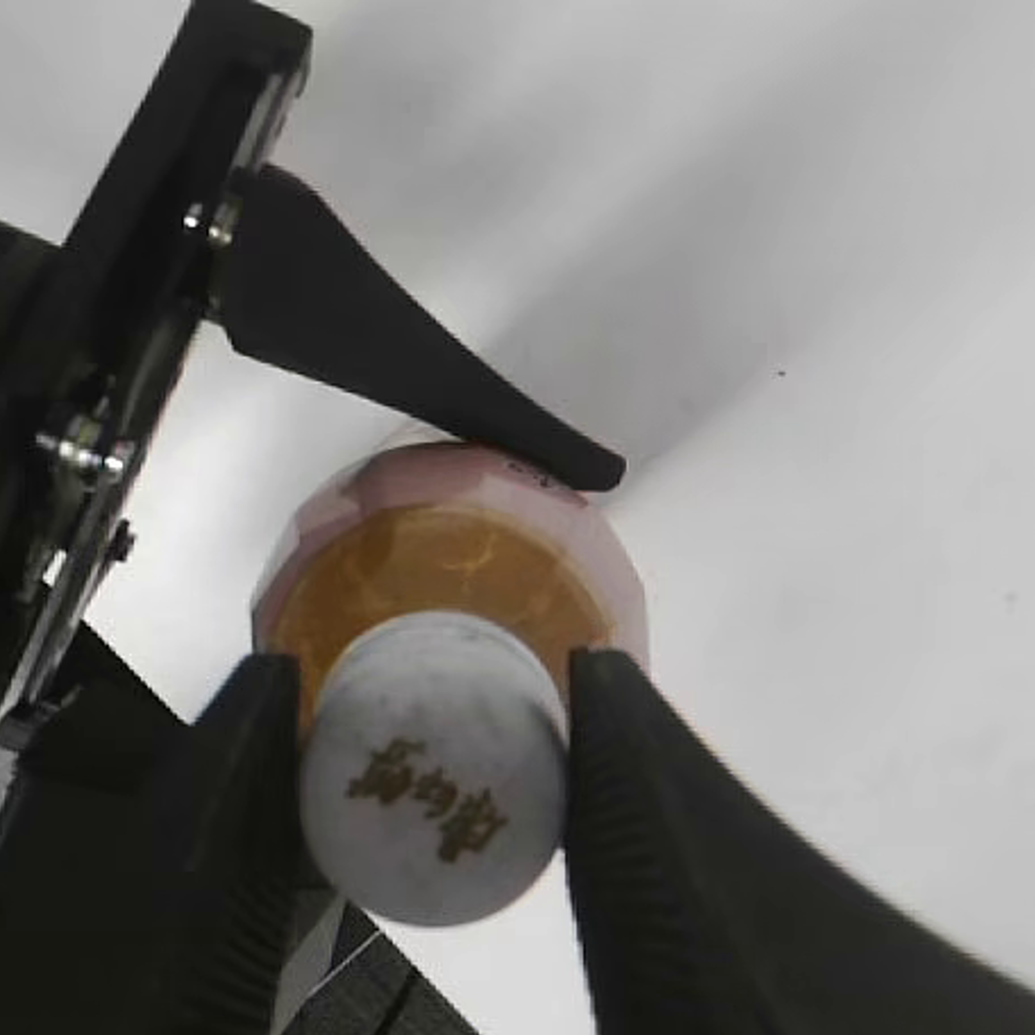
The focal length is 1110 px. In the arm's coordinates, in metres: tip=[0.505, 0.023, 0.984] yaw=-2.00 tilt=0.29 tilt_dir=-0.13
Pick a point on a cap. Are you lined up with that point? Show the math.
Cap: pixel (432, 768)
Where the gripper would land: (437, 737)
Gap right in the image ≈ 0.000 m
Gap up in the image ≈ -0.001 m
Image right, in the arm's axes = (cos(yaw), sin(yaw)) = (cos(-2.00), sin(-2.00)) = (-0.416, -0.909)
Image up, in the arm's axes = (-sin(yaw), cos(yaw)) = (0.909, -0.416)
Move = gap right × image right + gap up × image up = 0.000 × (-0.416, -0.909) + (-0.001) × (0.909, -0.416) = (-0.001, 0.000) m
New position = tip + move = (0.505, 0.023) + (-0.001, 0.000) = (0.504, 0.023) m
Length of the move = √((-0.001)² + 0.000²) = 0.001 m
Lined up (within 0.02 m)? 0.001 < 0.02, so yes
